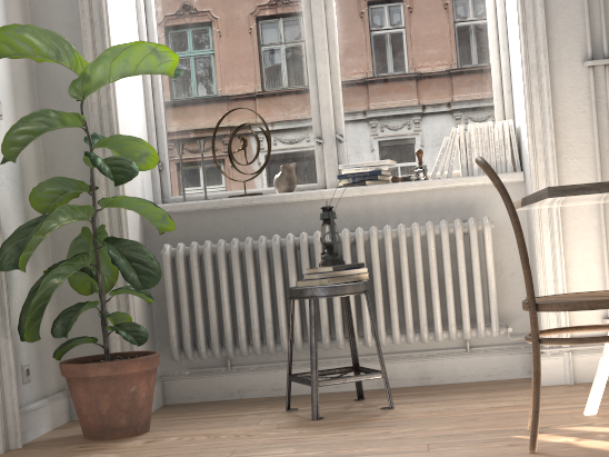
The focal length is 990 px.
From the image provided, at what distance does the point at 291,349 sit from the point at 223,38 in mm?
1662

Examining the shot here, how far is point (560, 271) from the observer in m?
4.18

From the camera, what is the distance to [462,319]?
435 centimetres

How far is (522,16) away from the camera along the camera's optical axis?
13.9 ft

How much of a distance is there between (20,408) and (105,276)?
64cm

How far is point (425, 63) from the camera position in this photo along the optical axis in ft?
15.7

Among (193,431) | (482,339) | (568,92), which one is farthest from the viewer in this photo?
(482,339)

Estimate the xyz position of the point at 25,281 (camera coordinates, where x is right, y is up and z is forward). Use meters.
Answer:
(-1.17, -0.22, 4.16)

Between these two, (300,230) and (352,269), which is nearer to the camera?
(352,269)

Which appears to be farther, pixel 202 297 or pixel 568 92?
pixel 202 297

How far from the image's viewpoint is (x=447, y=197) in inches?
179

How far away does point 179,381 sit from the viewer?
4657 millimetres

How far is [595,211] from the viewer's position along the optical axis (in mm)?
4197

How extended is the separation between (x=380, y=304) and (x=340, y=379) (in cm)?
59

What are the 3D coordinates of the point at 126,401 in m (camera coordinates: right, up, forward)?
(-0.69, -0.67, 3.82)

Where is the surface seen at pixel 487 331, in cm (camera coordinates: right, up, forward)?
(82, -46, 437)

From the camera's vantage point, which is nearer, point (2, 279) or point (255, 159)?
point (2, 279)

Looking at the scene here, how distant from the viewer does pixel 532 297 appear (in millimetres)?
2956

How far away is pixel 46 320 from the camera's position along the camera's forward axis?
4.35 meters

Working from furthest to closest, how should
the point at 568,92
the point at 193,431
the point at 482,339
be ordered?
the point at 482,339 → the point at 568,92 → the point at 193,431

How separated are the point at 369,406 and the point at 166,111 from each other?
1.84m

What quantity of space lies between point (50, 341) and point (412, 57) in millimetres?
2157

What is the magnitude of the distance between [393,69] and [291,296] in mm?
1403
